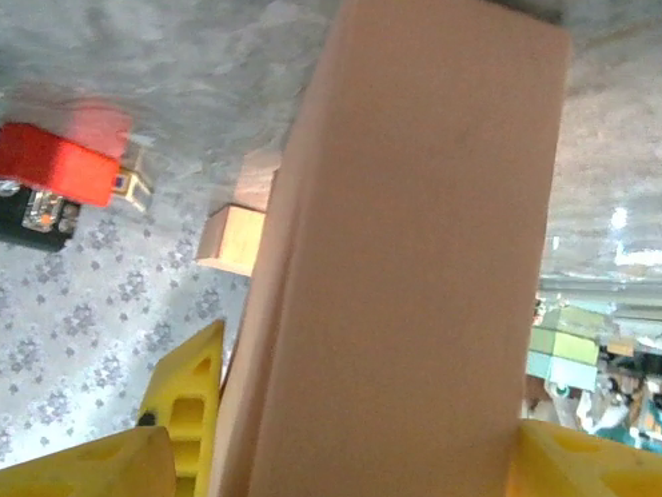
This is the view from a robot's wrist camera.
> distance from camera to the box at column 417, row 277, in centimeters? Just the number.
8.2
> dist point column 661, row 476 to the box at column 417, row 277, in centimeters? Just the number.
4.3
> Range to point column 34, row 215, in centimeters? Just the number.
39.4
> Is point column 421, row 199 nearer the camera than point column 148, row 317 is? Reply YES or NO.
YES.
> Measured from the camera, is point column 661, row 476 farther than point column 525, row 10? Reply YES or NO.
NO.
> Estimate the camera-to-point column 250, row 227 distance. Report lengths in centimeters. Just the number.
38.5
